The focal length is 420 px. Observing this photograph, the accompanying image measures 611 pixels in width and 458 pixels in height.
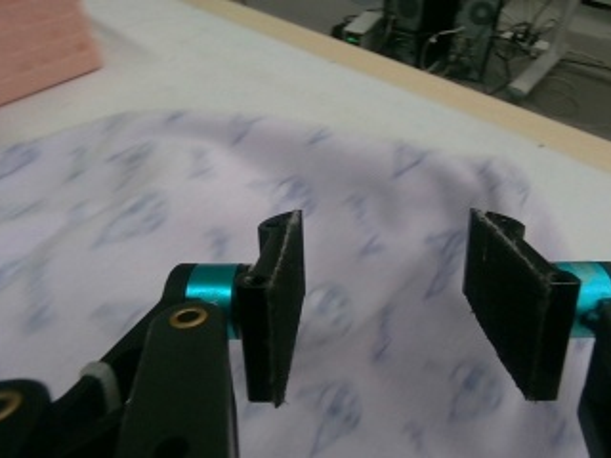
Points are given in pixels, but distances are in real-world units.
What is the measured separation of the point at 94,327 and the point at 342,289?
0.124 metres

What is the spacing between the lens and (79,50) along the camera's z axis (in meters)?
0.364

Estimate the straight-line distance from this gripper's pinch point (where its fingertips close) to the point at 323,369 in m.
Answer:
0.100

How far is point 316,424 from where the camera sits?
0.576ft

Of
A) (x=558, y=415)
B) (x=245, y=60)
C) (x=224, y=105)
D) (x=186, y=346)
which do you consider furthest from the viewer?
(x=245, y=60)

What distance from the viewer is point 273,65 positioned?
384mm

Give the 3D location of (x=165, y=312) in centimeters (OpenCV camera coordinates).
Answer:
(-2.3, 1.4, 7.1)

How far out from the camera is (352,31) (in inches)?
62.31

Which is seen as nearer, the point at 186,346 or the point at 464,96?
the point at 186,346

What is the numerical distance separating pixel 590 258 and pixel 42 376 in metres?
0.288

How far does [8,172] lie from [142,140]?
0.280 ft

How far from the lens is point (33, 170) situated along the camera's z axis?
0.967ft

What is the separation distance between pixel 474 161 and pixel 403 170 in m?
0.053

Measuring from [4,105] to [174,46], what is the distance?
15.0cm

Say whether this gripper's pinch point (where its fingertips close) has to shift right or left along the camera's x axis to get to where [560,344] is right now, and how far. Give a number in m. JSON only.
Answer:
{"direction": "right", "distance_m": 0.027}

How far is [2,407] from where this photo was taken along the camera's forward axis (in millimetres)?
55

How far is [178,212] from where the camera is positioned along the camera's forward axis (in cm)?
26.2

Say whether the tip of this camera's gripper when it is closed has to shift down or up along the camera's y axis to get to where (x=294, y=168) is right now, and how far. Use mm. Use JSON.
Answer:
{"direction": "up", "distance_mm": 48}

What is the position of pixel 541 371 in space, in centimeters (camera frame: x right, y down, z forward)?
(4.4, 2.7, 7.4)

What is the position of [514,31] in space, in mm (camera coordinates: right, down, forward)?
(913, -864, 1724)

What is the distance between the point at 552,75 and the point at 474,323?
1.831m

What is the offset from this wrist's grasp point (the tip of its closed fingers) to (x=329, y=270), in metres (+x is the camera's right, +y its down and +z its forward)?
(-0.006, 0.016, 0.118)

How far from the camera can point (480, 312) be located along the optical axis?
10.2 cm

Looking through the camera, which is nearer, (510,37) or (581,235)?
(581,235)

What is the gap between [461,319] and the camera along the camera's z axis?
0.671ft

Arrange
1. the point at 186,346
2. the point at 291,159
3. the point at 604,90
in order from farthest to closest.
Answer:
1. the point at 604,90
2. the point at 291,159
3. the point at 186,346

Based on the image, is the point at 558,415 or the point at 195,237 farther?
the point at 195,237
